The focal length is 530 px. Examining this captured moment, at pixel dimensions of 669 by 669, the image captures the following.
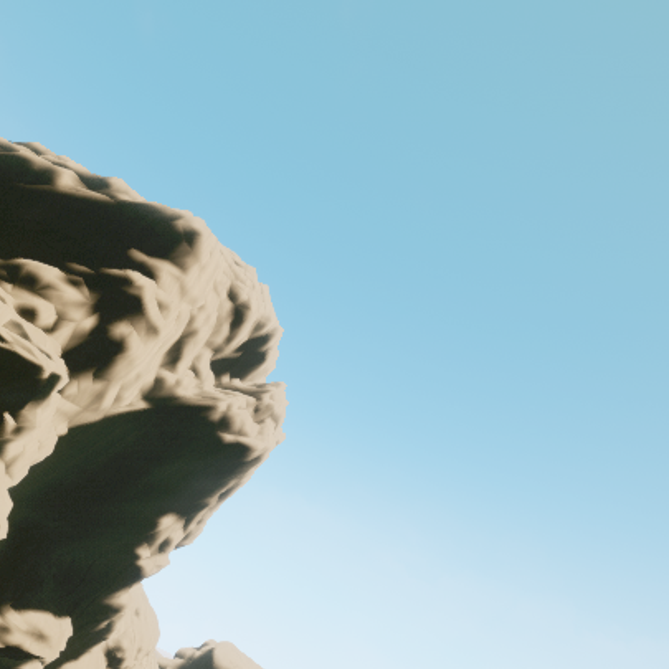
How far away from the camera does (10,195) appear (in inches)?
1005

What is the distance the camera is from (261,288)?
41267 millimetres

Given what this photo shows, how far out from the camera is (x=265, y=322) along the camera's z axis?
4056cm

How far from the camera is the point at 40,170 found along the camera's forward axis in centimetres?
2711

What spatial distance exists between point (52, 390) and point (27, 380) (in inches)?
49.8

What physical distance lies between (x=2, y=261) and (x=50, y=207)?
16.1 ft

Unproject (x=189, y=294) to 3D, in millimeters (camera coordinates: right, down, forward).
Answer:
(-8759, -2196, 31079)

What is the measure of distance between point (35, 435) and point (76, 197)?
1287cm

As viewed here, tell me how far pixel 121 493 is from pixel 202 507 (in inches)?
356

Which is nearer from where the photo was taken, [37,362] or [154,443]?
[37,362]

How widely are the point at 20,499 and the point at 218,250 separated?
1984cm

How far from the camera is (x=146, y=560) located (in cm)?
3691

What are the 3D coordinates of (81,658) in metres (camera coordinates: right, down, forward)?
(-20.45, 26.16, 37.28)

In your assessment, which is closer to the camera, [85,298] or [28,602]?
[85,298]

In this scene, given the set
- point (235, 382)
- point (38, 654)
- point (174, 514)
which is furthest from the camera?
point (235, 382)

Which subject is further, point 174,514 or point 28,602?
point 174,514

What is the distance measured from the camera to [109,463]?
31530 mm

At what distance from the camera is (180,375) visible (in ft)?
110

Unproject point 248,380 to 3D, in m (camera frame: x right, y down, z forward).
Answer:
(-7.34, 4.02, 43.27)

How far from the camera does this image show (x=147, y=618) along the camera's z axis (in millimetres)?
46674

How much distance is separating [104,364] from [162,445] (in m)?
9.24

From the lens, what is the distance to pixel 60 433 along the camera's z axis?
25.9 meters

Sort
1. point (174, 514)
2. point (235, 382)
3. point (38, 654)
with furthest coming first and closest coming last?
point (235, 382) > point (174, 514) > point (38, 654)
